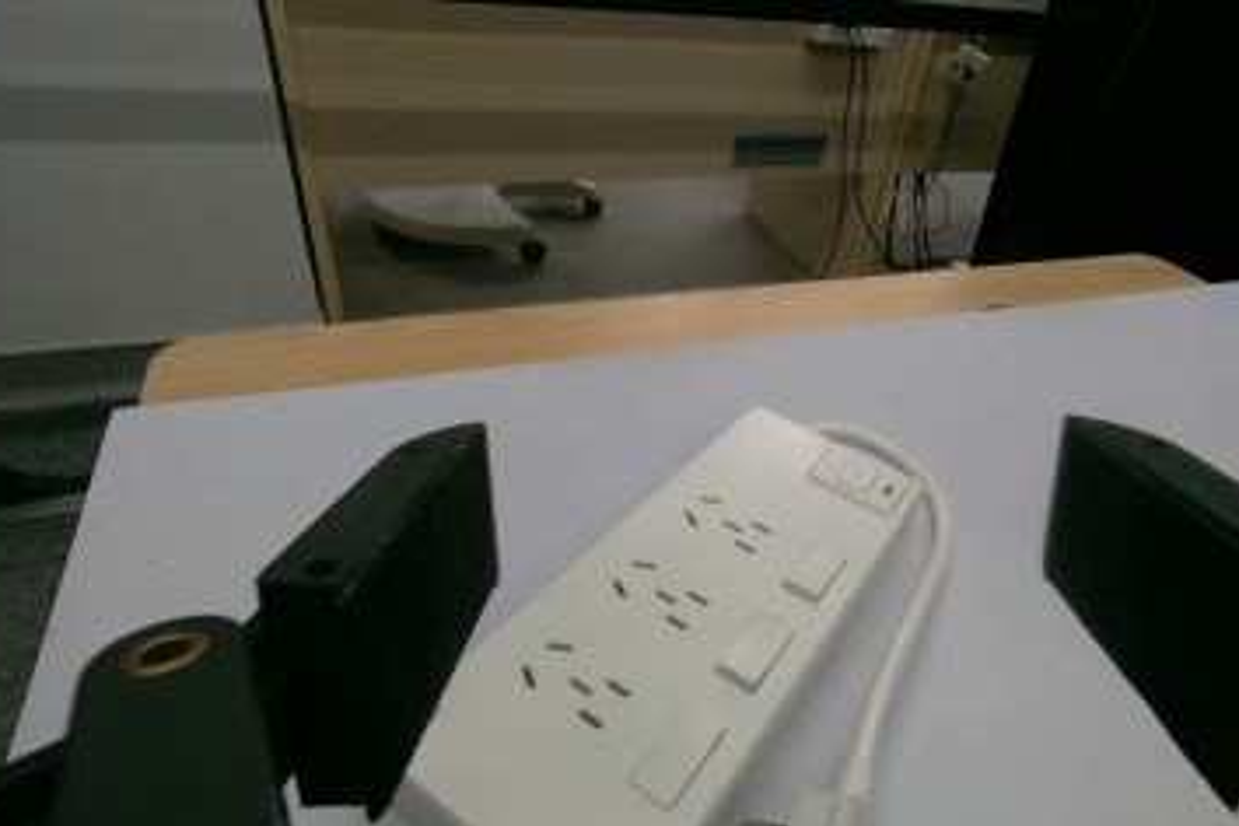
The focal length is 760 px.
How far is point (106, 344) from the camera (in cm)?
129.7
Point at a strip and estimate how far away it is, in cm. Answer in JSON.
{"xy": [687, 631], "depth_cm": 24.7}
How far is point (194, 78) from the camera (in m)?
1.116
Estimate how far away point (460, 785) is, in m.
0.199
